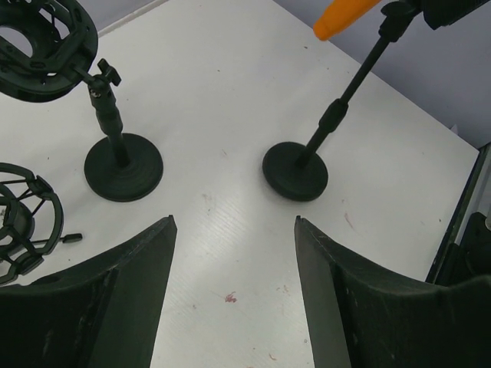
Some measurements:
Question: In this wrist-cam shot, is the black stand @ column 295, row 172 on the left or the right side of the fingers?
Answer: Right

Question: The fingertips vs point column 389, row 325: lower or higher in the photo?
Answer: Higher

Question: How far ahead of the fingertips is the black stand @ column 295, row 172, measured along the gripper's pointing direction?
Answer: 25 centimeters

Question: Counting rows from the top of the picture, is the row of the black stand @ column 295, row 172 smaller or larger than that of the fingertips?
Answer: Smaller

